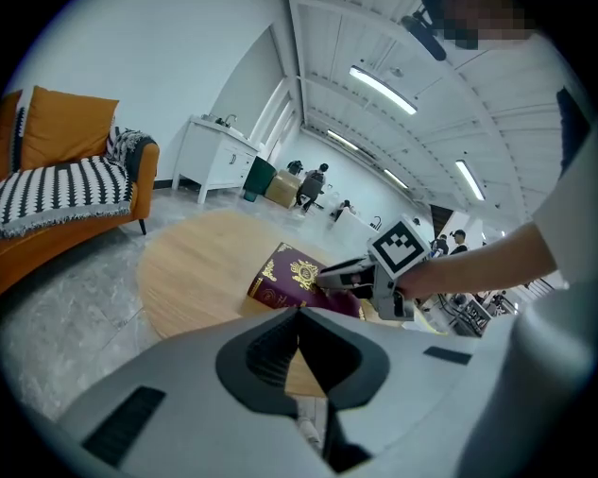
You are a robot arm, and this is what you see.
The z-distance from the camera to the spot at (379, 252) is 18 cm.
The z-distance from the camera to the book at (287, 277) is 25 cm.
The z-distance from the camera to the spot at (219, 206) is 148 cm.
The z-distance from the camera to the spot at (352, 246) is 264 cm.
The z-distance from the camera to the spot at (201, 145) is 106 cm.
